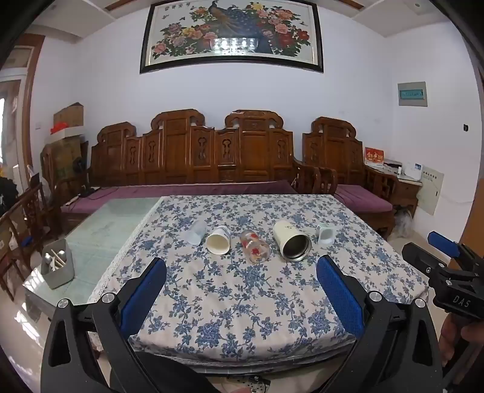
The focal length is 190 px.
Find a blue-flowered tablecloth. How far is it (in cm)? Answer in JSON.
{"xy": [242, 302], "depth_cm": 38.3}
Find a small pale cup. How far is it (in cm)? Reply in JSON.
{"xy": [325, 233], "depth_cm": 58.0}
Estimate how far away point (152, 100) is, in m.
1.45
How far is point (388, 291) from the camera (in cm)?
35.3
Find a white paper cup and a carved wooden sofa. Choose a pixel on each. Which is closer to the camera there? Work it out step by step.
White paper cup: at (218, 239), depth ≈ 53.5 cm
Carved wooden sofa: at (194, 157), depth ≈ 158.7 cm
Comparison: 53.5 < 158.7
Closer: white paper cup
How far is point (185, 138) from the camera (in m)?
1.55
